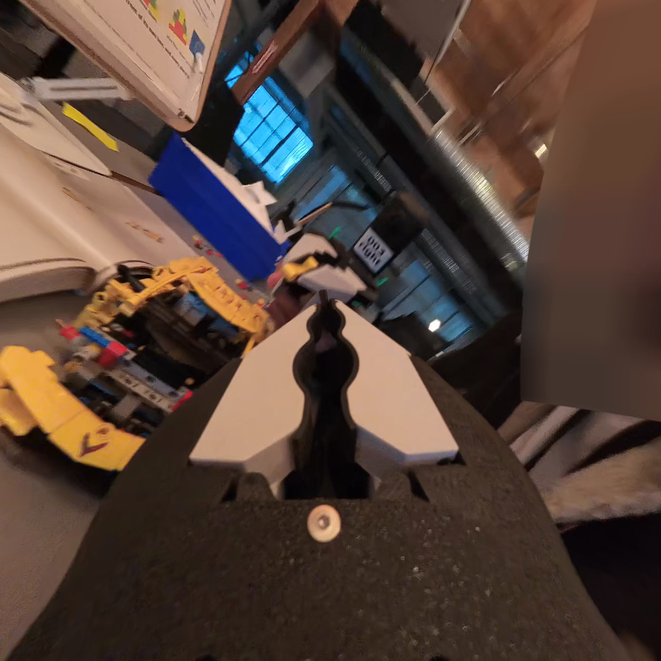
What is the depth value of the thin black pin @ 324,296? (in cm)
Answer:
roughly 14.2 cm
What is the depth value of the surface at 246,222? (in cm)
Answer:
roughly 53.1 cm
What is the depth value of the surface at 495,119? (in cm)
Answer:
roughly 338.6 cm
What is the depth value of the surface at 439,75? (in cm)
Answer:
roughly 351.6 cm
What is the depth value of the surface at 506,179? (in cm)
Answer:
roughly 387.0 cm
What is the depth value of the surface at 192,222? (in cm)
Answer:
roughly 54.2 cm
